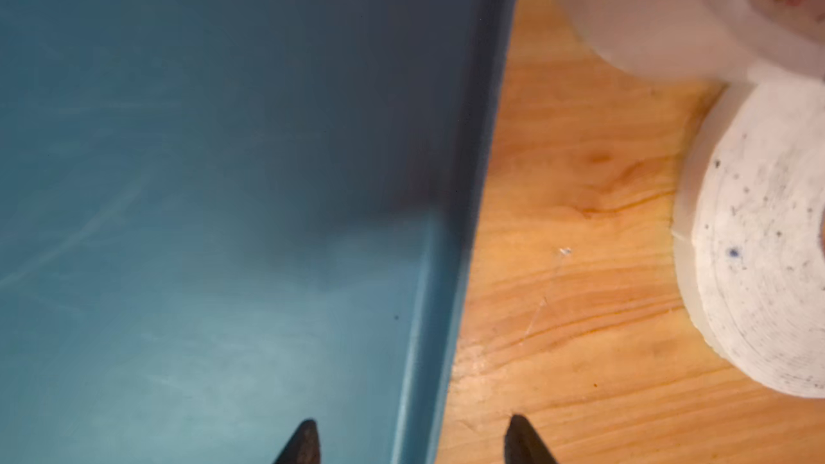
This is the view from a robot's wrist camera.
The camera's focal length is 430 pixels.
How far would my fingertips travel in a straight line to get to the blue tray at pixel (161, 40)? 10.7 cm.
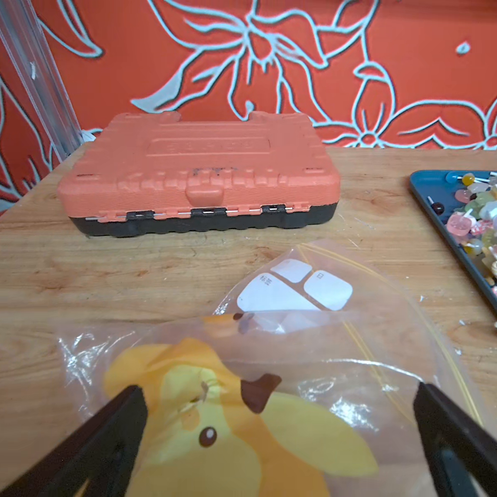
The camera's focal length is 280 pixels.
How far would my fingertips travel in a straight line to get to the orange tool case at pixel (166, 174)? 22.2 cm.
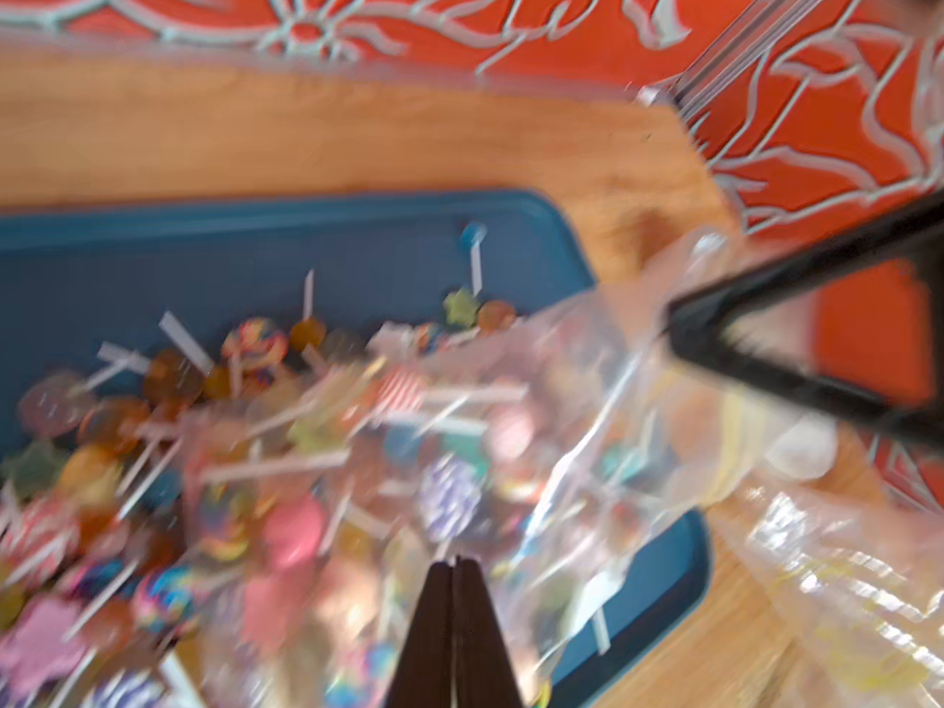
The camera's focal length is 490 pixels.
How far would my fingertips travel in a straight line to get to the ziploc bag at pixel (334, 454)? 9.4 cm.
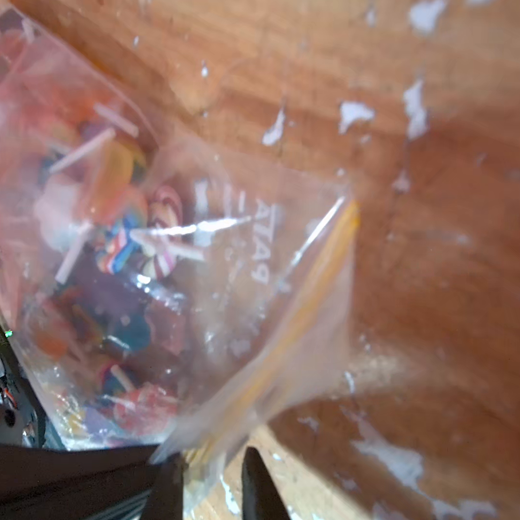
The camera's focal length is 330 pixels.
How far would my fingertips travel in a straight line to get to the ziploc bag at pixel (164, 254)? 6.2 cm.
